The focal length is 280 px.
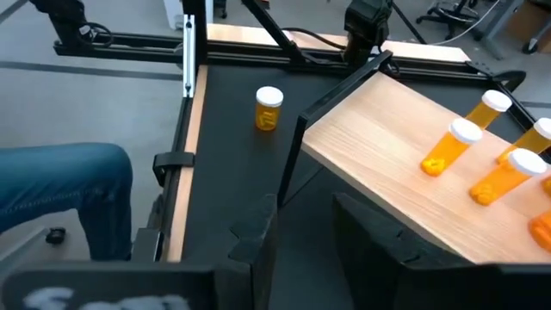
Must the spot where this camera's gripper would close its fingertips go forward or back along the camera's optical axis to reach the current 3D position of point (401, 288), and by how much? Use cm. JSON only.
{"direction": "back", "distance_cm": 5.1}

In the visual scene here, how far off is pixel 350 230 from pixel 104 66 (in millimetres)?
2216

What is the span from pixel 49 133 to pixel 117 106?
1.186ft

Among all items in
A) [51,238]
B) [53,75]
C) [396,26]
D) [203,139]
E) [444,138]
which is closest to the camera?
[444,138]

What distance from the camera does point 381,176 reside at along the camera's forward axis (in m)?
0.28

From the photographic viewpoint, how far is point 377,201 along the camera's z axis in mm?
270

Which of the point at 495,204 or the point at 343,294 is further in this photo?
the point at 343,294

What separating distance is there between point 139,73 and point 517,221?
6.751ft

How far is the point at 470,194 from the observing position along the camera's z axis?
11.05 inches

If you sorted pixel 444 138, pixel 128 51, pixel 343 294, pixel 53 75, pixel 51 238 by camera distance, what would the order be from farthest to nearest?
pixel 53 75 > pixel 51 238 > pixel 128 51 > pixel 343 294 > pixel 444 138

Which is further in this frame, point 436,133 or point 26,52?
point 26,52

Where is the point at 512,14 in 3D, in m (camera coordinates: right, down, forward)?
(2.315, -1.397, 2.716)

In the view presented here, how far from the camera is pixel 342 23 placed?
9.019 feet

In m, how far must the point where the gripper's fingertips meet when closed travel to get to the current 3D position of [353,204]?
0.02

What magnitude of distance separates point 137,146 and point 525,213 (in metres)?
1.55

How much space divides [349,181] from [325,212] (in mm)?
146

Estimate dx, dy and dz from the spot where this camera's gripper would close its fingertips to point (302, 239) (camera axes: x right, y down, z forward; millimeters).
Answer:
(25, 96, 274)

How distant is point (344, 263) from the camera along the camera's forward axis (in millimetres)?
92

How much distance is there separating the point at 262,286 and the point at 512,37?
4156 millimetres

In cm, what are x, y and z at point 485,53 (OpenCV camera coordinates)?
(204.7, -100.5, 270.2)

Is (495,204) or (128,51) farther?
(128,51)

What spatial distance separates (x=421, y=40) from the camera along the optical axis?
2700 millimetres

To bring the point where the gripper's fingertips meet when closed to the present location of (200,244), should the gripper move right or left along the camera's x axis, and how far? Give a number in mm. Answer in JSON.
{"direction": "left", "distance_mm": 109}

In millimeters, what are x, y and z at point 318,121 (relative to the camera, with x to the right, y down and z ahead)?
(48, -40, 319)

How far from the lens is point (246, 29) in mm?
719

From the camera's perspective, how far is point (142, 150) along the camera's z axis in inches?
57.46

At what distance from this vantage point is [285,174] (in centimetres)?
35.0
